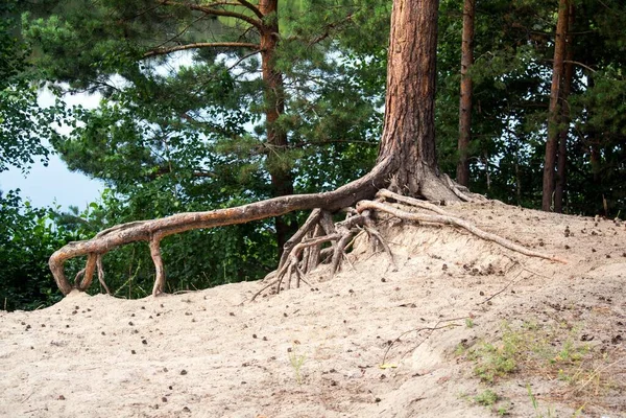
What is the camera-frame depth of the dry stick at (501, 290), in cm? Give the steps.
Edge pixels: (481, 304), (524, 269)
Real size parallel to the image plane ≈ 44.9 cm
Apparent size = sqrt((524 - 481)^2 + (304 - 269)^2) = 55 px
Focal length ≈ 870 px
Distance from the camera = focal length * real size / apparent size = 870 * 44.9 / 55 = 710.2 cm
